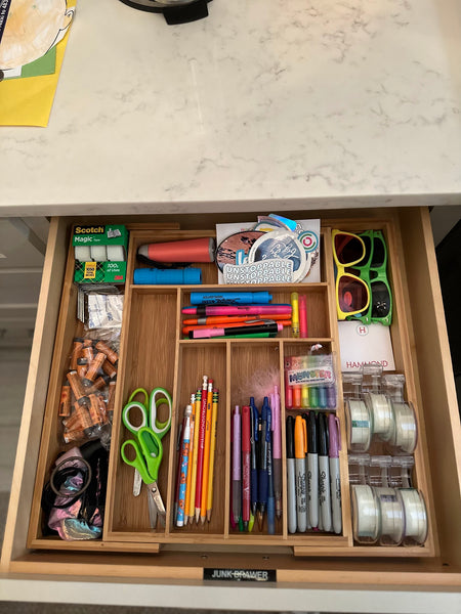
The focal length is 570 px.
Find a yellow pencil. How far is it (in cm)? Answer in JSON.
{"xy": [206, 452], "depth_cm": 71.4}
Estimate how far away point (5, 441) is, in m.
1.014
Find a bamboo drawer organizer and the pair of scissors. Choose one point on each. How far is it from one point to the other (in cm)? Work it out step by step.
Bamboo drawer organizer: pixel (229, 375), depth ≈ 72.5 cm
Pair of scissors: pixel (149, 424), depth ≈ 72.7 cm
Difference in the image plane ≈ 12.1 cm
Depth difference = 72.7 − 72.5 = 0.2 cm
Total distance = √(difference in the image plane² + depth difference²) = √(12.1² + 0.2²) = 12.1 cm
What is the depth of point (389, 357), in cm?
75.0
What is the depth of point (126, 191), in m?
0.652
